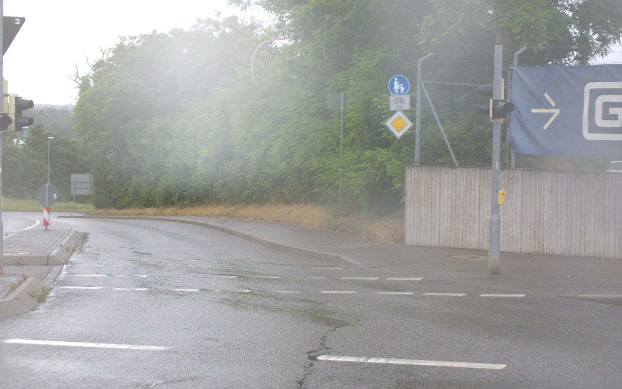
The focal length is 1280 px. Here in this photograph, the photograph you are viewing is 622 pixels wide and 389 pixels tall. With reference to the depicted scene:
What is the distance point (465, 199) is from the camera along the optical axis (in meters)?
23.2

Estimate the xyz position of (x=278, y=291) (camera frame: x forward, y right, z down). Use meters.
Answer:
(16.82, -0.43, 1.27)

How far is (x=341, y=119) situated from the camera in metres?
38.0

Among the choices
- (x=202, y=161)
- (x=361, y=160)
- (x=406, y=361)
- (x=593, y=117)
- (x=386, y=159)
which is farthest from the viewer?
(x=202, y=161)

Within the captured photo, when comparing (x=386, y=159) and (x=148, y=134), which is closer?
(x=386, y=159)

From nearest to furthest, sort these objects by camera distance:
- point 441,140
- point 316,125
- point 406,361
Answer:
point 406,361 → point 441,140 → point 316,125

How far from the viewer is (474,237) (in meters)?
23.0

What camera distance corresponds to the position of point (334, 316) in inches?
535

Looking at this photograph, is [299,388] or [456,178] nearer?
[299,388]

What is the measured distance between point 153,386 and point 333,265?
12.1 meters

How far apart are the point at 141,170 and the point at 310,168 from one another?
38.6m

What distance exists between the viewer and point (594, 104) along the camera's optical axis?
21028mm

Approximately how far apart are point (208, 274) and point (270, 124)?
2983 centimetres

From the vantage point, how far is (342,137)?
37.1m

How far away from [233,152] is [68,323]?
44.2 meters

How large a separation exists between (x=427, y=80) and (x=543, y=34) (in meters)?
4.62

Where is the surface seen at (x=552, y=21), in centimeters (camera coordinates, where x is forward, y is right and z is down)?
(2453, 462, -329)

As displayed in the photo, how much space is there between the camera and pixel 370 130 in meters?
30.4

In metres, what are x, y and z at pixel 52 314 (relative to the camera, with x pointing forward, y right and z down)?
(14.17, -2.87, 1.33)

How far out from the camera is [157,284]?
17763 mm

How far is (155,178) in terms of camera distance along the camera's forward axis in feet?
247

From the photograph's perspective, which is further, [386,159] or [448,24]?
[386,159]

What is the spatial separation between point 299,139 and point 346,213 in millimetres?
10902
